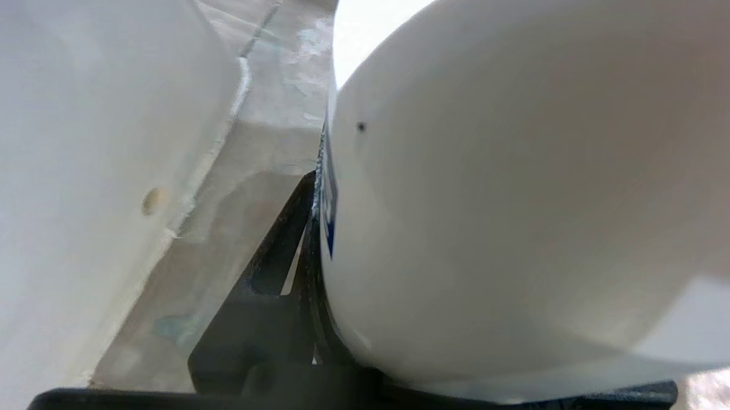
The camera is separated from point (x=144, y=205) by 20.2 centimeters.
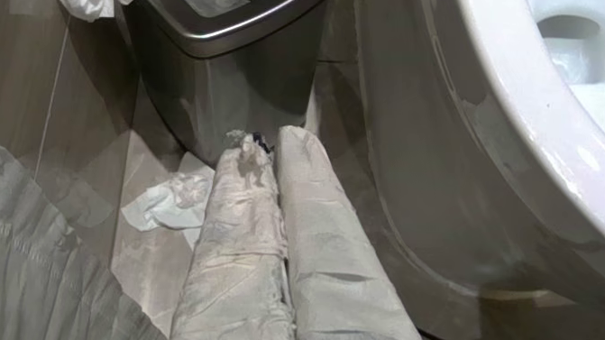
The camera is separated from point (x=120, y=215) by 75.3 centimeters.
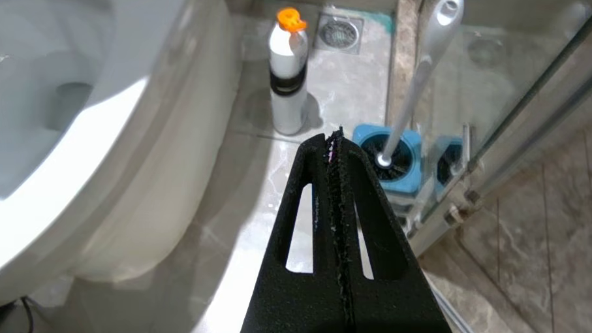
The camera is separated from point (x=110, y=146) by 33.8 centimeters.
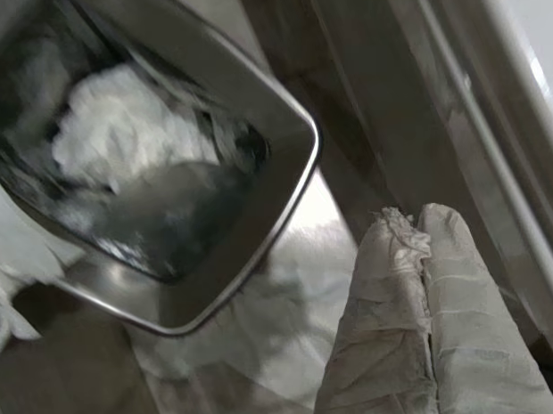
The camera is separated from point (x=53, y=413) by 47.3 centimeters.
